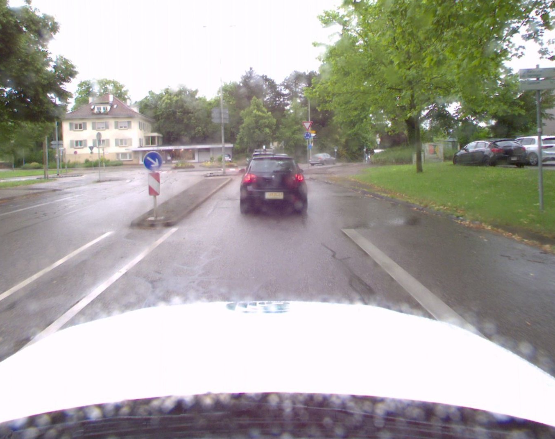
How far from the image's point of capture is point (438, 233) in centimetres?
774

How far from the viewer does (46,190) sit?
20727mm

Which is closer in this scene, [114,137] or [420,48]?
[420,48]

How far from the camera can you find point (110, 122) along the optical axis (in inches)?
2720

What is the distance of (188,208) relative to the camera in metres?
10.3

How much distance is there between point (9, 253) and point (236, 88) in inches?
2907

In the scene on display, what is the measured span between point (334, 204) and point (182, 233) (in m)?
5.16

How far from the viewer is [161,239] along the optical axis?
23.1 feet

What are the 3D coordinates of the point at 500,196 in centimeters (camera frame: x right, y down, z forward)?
(561, -65, 1054)

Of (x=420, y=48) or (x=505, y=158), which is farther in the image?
(x=505, y=158)

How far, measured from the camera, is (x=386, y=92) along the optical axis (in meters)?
18.4

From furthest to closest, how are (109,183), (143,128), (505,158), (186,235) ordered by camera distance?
(143,128) → (109,183) → (505,158) → (186,235)

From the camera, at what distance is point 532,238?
711 cm

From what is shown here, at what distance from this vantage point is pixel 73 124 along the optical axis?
6820 centimetres

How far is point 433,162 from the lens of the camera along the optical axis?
24513 millimetres

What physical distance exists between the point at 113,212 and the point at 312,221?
562cm

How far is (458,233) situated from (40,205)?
1314 cm

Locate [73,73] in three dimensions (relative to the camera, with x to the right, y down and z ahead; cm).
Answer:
(-1037, -722, 1851)

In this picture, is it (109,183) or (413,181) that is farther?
(109,183)

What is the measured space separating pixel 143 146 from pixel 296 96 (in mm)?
31168

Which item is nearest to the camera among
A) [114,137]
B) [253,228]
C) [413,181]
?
[253,228]

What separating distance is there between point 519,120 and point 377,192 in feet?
83.3

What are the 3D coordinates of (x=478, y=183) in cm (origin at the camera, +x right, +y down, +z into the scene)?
(643, -122, 1327)
